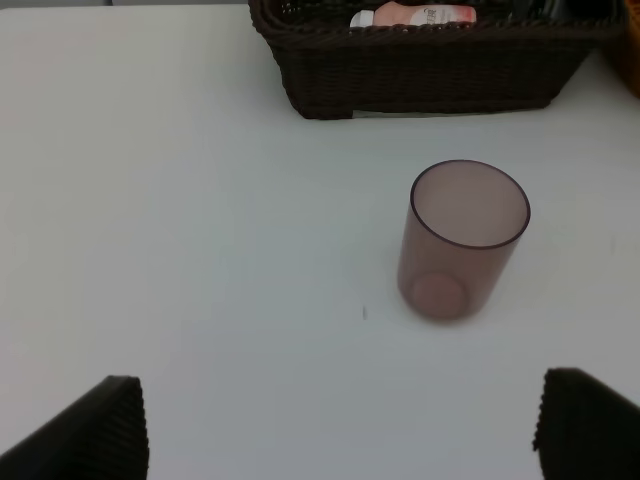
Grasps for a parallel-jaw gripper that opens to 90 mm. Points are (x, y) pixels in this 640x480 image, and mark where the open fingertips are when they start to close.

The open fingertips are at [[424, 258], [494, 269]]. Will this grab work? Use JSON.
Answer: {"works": false, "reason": "too_narrow"}

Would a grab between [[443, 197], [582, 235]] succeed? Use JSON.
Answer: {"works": false, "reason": "finger_hits_object"}

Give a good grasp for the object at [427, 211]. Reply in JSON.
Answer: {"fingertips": [[388, 208], [533, 256]]}

